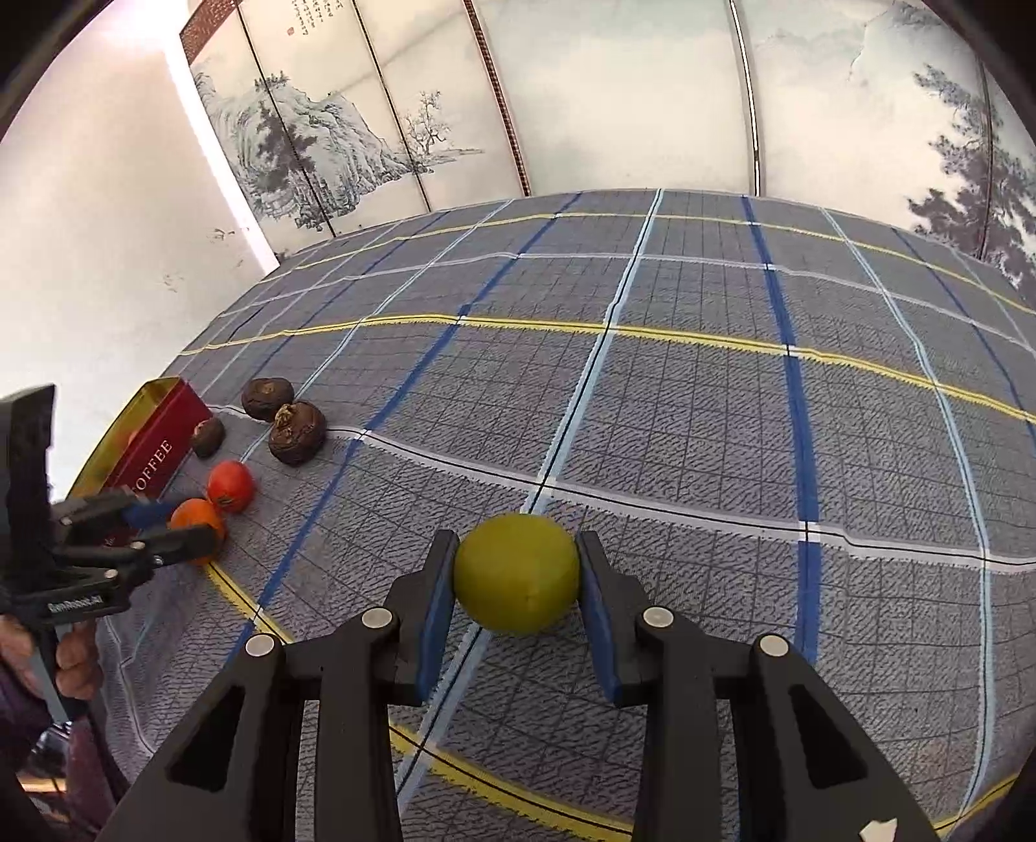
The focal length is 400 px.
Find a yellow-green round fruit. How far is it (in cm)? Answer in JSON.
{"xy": [516, 565], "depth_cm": 9.8}
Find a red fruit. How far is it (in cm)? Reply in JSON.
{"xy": [232, 486], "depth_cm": 18.2}
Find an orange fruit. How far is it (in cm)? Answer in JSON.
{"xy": [192, 513], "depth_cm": 16.5}
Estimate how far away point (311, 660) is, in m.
0.067
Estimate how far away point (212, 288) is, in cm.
134.8
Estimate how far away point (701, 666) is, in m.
0.060
